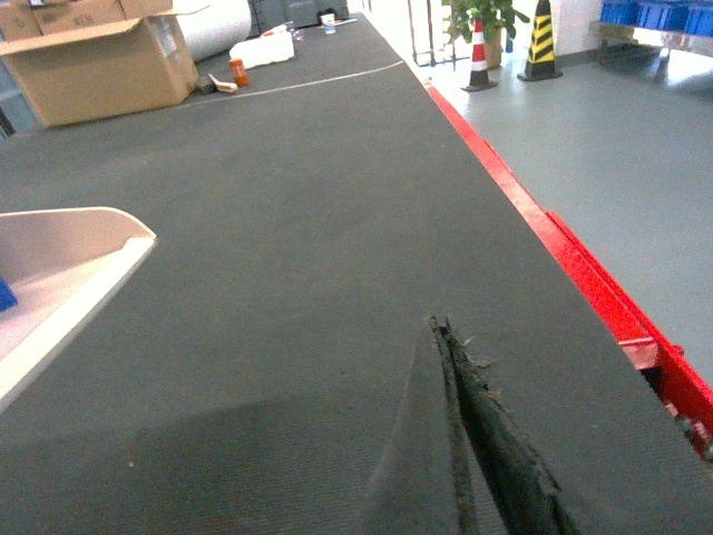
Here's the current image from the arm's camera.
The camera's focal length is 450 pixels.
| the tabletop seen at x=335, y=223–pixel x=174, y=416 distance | 0.329 meters. |
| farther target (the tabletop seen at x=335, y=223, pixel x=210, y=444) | The tabletop seen at x=335, y=223. |
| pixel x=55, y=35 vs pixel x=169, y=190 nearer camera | Pixel x=169, y=190. |
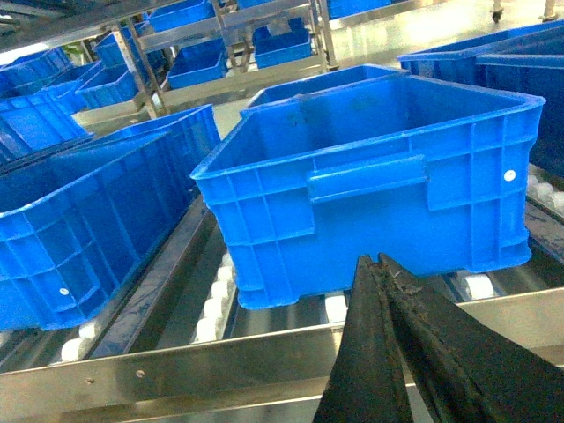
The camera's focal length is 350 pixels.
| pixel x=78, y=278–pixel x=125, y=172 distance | 0.182 meters. |
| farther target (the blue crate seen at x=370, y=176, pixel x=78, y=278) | Pixel x=78, y=278. |
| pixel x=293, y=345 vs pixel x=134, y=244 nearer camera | Pixel x=293, y=345. |
